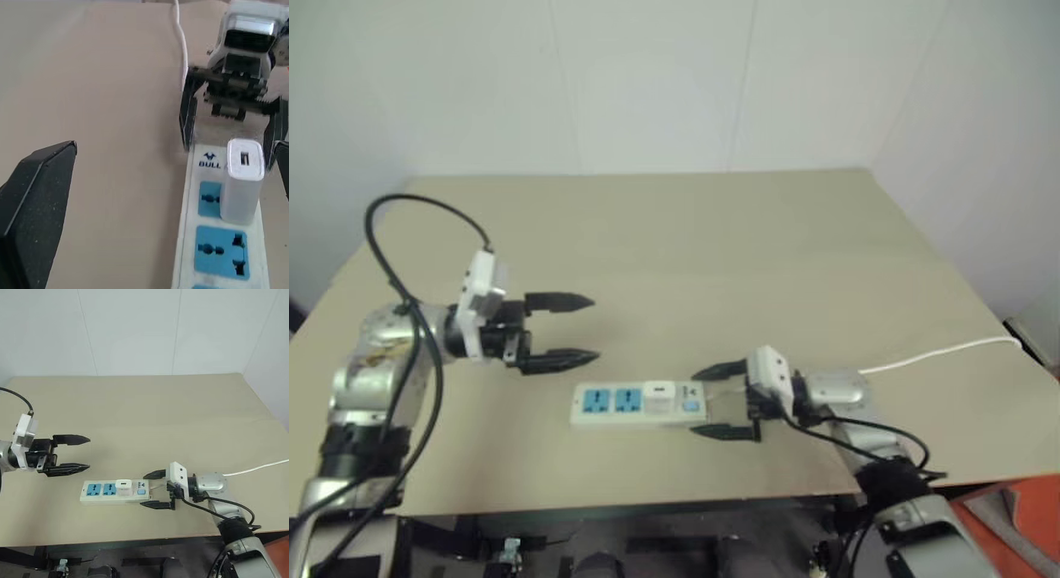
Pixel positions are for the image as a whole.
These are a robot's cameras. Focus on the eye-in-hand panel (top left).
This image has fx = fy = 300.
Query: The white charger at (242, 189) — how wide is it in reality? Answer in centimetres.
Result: About 2.4 centimetres, judging by the image.
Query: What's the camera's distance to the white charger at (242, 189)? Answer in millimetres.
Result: 193 millimetres from the camera.
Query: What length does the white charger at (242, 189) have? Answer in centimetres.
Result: Roughly 6.1 centimetres at its longest.
